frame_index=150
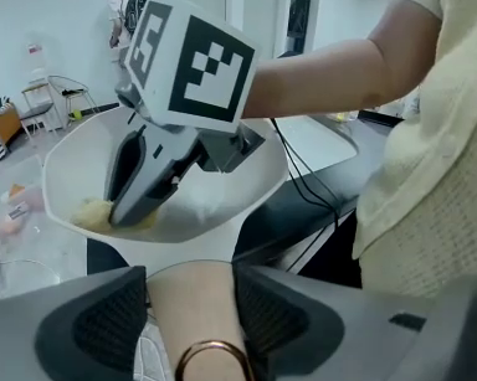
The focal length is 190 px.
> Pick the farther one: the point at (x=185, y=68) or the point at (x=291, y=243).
The point at (x=291, y=243).
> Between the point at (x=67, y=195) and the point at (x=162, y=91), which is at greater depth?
The point at (x=67, y=195).
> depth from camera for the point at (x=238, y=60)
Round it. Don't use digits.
Ten centimetres.
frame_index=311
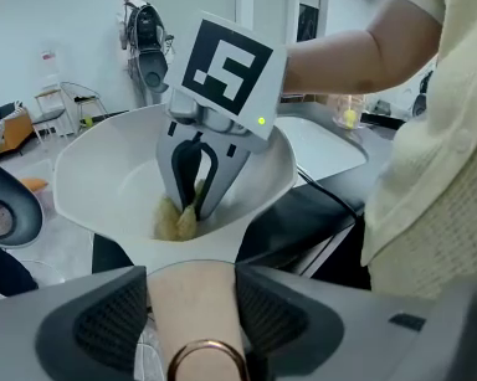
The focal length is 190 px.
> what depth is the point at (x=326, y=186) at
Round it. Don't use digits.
Thirty-four centimetres.
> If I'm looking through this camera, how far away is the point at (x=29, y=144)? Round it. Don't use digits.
One hundred fifty-seven centimetres.
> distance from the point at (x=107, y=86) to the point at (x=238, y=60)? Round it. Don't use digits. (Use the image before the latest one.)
Two hundred ninety-one centimetres.
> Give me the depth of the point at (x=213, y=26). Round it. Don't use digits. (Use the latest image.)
Nine centimetres.
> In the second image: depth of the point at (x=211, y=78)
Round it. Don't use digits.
Twelve centimetres.
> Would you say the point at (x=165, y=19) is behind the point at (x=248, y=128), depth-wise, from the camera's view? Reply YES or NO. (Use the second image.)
YES.
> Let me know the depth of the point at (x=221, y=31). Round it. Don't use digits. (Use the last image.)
Ten centimetres.
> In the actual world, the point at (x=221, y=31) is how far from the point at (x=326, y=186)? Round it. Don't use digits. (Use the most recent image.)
Thirty-one centimetres.
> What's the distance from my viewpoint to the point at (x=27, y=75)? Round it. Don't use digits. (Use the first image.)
One hundred fourteen centimetres.
